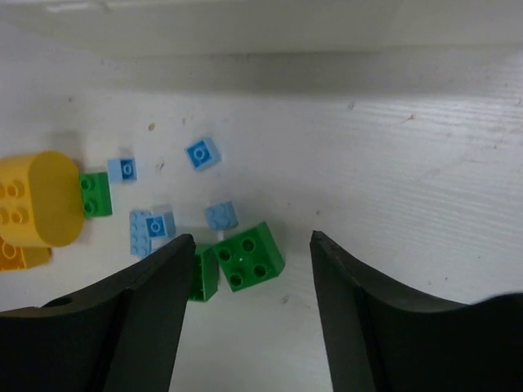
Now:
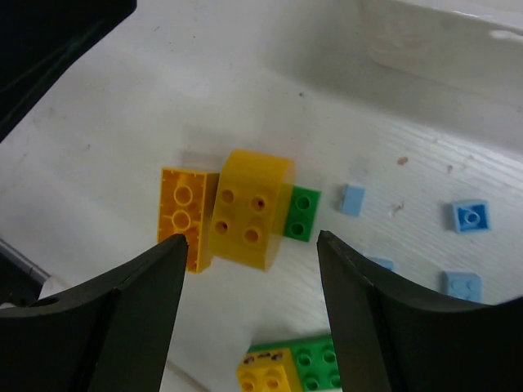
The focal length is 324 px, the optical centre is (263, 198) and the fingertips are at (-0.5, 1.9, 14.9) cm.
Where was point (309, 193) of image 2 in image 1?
[87, 175]
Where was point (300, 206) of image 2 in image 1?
[83, 187]
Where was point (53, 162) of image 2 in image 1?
out of view
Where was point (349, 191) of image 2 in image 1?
[109, 164]
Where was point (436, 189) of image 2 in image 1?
[181, 141]
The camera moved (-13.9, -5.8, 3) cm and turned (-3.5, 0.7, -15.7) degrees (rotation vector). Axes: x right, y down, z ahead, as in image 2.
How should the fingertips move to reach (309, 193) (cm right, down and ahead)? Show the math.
In image 1: (87, 175)
Lens distortion: small
With the camera's turn undone = (87, 175) rotated by (3.5, -0.7, 15.7) degrees = (96, 107)
Parallax in x = 96 - 309 = -213 px
Pixels from centre = 96 - 263 = -167 px
Depth = (focal length * move right - pixels from centre * move ahead) / parallax = (324 * (-13.9) - (-167) * 3) / (-213) = (-4503.6 - (-501)) / (-213) = -4002.6 / (-213) = 18.8 cm
Right of the camera = (x - centre x) * depth / focal length = (309 - 263) * 18.8 / 324 = 2.7 cm
Down from the camera = (y - centre y) * depth / focal length = (193 - 198) * 18.8 / 324 = -0.3 cm
Offset = (right, down, depth) - fingertips = (2.7, -0.3, 18.8) - (-0.5, 1.9, 14.9) = (3.2, -2.2, 3.9) cm
If I closed now, would that point be between the fingertips? no
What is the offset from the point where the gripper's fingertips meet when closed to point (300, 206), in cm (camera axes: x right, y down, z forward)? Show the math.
In image 1: (83, 187)
Lens distortion: small
With the camera's turn undone = (83, 187) rotated by (3.5, -0.7, 15.7) degrees = (89, 118)
Parallax in x = 89 - 300 = -211 px
Pixels from centre = 89 - 263 = -174 px
Depth = (focal length * move right - pixels from centre * move ahead) / parallax = (324 * (-13.9) - (-174) * 3) / (-211) = (-4503.6 - (-522)) / (-211) = -3981.6 / (-211) = 18.9 cm
Right of the camera = (x - centre x) * depth / focal length = (300 - 263) * 18.9 / 324 = 2.2 cm
Down from the camera = (y - centre y) * depth / focal length = (206 - 198) * 18.9 / 324 = 0.5 cm
Offset = (right, down, depth) - fingertips = (2.2, 0.5, 18.9) - (-0.5, 1.9, 14.9) = (2.7, -1.4, 4.0) cm
If I closed now, would that point be between the fingertips? no
